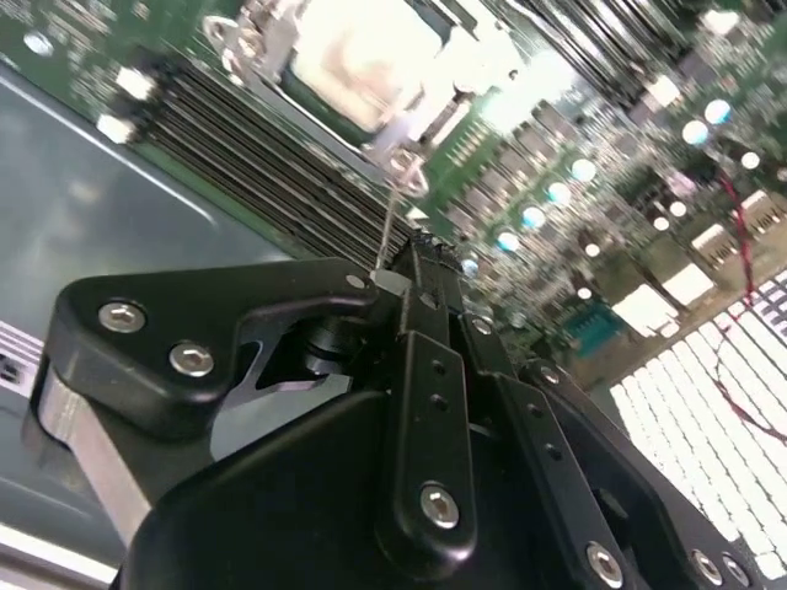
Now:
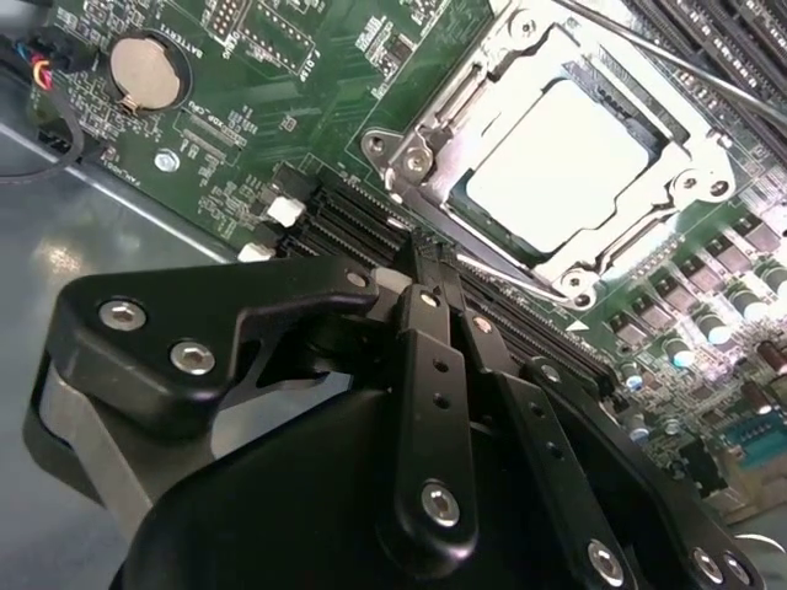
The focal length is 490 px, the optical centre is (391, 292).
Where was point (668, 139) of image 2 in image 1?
[457, 25]
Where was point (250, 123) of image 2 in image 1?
[108, 10]
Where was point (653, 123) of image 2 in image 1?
[443, 11]
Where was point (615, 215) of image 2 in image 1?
[424, 96]
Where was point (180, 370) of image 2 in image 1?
on the gripper
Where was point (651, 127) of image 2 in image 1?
[442, 14]
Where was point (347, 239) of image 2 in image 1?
[202, 122]
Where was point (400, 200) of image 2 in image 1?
[242, 84]
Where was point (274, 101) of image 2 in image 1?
out of view
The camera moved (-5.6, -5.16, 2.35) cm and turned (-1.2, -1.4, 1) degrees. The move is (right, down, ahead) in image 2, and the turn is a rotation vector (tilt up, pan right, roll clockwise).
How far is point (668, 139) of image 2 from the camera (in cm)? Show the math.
Match in image 1: (457, 25)
Lens distortion: small
Without the rotation = (457, 25) rotated by (1.2, 1.4, -1) degrees = (465, 9)
Parallax in x = 465 - 668 = -203 px
Pixels from centre = 465 - 391 = 74 px
Depth = (focal length * move right - pixels from centre * move ahead) / parallax = (490 * (-5.6) - 74 * 2.35) / (-203) = (-2744 - 173.9) / (-203) = -2917.9 / (-203) = 14.4 cm
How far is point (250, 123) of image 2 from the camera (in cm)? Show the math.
Match in image 1: (108, 10)
Lens distortion: small
Without the rotation = (108, 10) rotated by (1.2, 1.4, -1) degrees = (116, 5)
Parallax in x = 116 - 250 = -134 px
Pixels from centre = 116 - 391 = -275 px
Depth = (focal length * move right - pixels from centre * move ahead) / parallax = (490 * (-5.6) - (-275) * 2.35) / (-134) = (-2744 - (-646.25)) / (-134) = -2097.75 / (-134) = 15.7 cm
